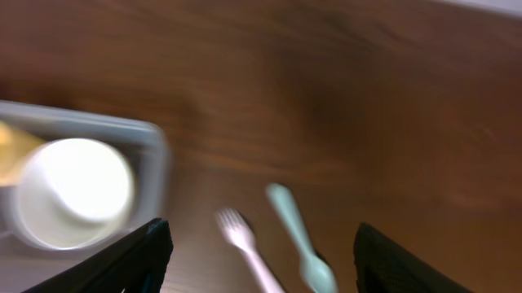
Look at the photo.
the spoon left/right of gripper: Right
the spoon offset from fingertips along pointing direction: 0.175 m
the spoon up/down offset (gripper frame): Down by 0.234 m
